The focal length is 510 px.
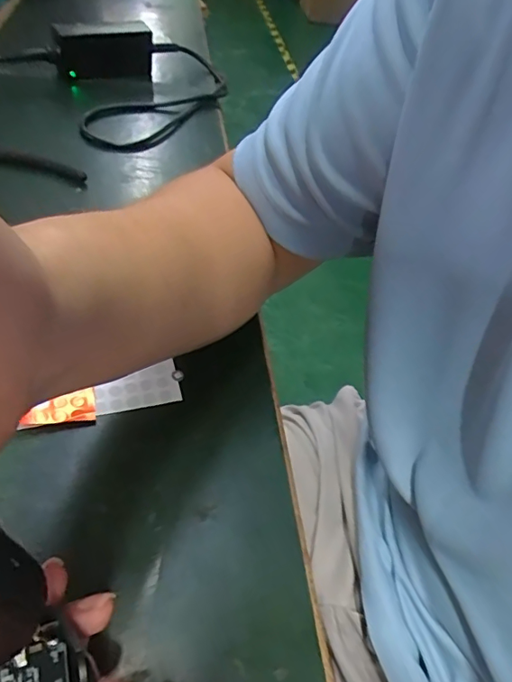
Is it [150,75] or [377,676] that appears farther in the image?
[150,75]

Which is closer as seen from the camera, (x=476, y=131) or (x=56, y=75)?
(x=476, y=131)

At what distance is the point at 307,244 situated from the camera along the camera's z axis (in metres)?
0.302

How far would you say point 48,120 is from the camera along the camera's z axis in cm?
64.5

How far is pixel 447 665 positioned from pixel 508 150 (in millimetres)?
307

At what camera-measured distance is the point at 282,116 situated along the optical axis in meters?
0.278

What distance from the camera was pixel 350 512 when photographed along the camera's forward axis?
406 millimetres

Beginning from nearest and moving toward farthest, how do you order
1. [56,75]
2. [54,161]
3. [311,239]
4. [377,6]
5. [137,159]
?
[377,6]
[311,239]
[54,161]
[137,159]
[56,75]

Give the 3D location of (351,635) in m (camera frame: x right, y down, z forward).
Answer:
(0.067, 0.208, 0.359)

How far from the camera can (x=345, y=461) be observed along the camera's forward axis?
428mm

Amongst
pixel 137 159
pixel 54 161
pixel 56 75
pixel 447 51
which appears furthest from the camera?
pixel 56 75

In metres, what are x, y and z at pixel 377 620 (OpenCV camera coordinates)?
(0.081, 0.187, 0.341)

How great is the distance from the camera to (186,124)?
579mm

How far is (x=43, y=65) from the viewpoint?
1.922 ft

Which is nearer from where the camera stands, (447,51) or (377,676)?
(447,51)

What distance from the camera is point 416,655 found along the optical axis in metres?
0.328

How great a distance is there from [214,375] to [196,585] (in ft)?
0.437

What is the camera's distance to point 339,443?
445mm

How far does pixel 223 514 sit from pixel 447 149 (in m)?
0.215

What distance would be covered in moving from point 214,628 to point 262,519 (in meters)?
0.059

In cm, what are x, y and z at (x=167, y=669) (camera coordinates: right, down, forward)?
(-3.9, 14.5, 22.4)

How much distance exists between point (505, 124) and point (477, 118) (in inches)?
0.47

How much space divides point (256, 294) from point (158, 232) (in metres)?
0.092
